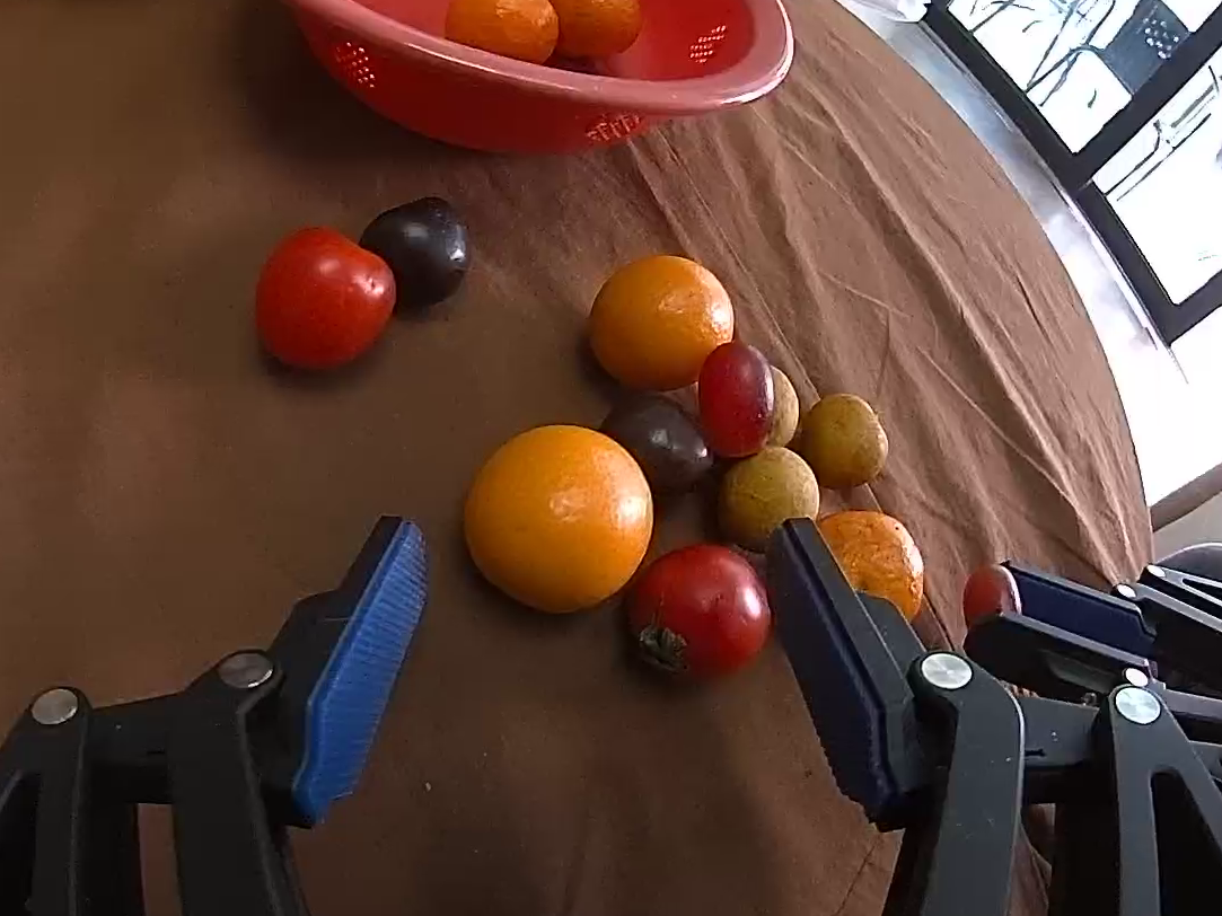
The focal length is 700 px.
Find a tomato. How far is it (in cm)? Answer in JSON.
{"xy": [324, 301], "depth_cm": 14.1}
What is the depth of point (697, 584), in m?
0.139
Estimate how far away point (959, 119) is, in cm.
41.6
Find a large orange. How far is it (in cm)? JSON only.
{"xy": [556, 505], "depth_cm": 12.8}
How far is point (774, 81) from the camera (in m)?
0.196
